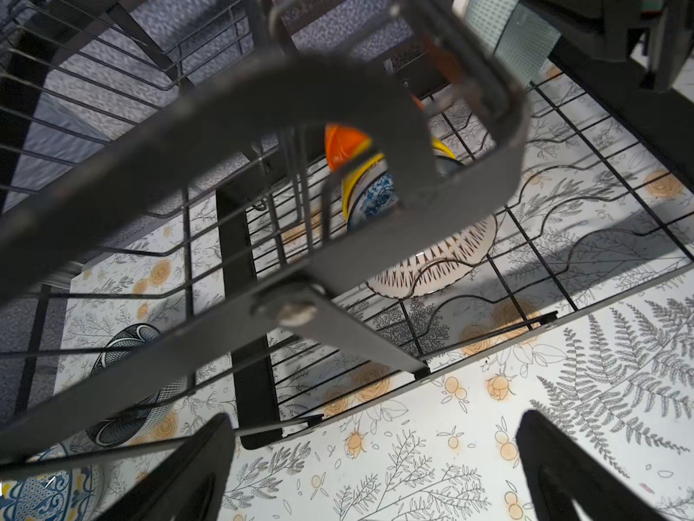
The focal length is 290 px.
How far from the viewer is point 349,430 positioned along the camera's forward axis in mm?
278

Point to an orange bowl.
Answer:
[341, 142]

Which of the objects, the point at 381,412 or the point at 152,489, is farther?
the point at 381,412

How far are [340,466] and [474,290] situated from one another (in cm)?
19.6

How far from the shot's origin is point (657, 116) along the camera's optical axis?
0.21 m

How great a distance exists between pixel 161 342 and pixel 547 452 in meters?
0.09

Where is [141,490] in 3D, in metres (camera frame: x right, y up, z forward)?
(-0.047, -0.049, 0.072)

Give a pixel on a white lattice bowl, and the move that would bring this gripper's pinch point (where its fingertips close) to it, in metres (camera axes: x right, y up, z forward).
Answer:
(438, 265), offset (0.080, 0.045, 0.178)

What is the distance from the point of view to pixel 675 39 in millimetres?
104

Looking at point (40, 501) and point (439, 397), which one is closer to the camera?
point (439, 397)

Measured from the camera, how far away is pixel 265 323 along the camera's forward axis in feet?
0.21

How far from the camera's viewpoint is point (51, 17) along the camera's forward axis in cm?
19.8

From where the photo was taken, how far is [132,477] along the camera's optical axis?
35.8 centimetres

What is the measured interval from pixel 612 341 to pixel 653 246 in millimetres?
84

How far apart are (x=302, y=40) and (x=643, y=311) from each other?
432 millimetres

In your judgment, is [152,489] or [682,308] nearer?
[152,489]

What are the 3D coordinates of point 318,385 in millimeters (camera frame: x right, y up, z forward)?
(-28, -119, 304)

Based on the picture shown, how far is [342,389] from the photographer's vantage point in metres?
0.29

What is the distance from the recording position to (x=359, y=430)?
0.899 ft
